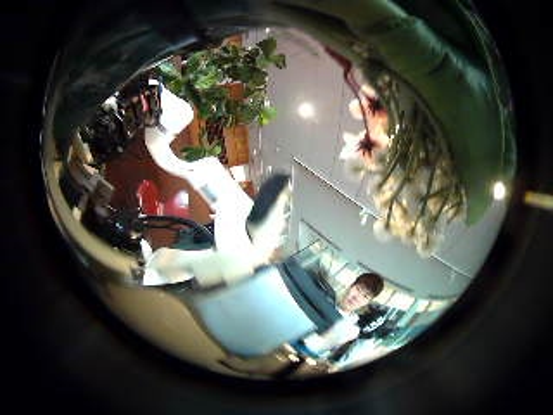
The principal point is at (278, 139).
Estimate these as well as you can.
1. Is the point at (x=187, y=215) more than 2000 mm from where the picture was taken?
Nope.
